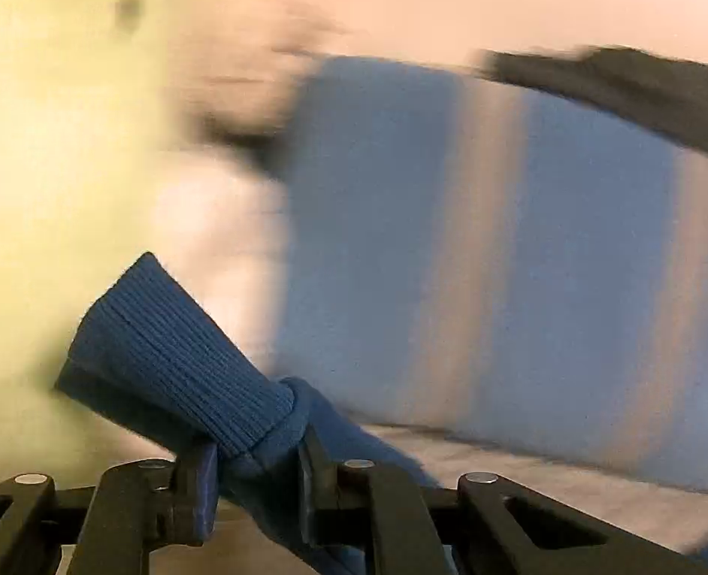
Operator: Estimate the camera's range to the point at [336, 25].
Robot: 0.538 meters
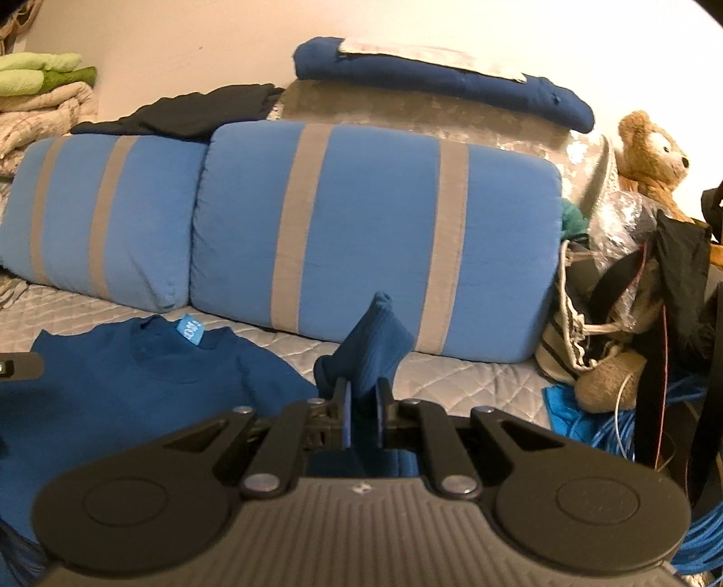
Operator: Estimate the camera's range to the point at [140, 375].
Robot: 0.357 meters
